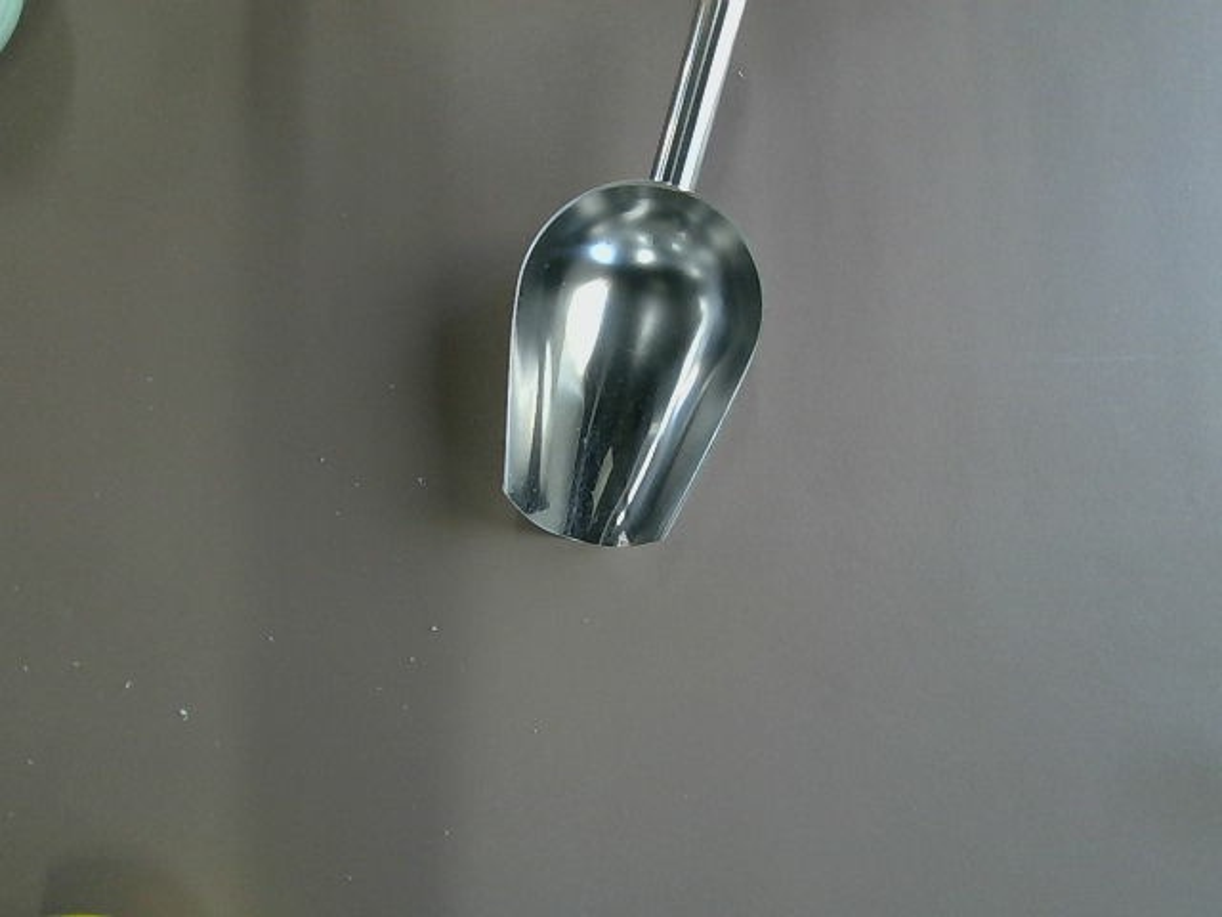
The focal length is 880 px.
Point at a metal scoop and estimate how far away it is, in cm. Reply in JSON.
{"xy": [638, 285], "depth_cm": 35.6}
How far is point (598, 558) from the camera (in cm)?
37.6
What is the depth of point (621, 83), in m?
0.383
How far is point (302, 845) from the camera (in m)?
0.373
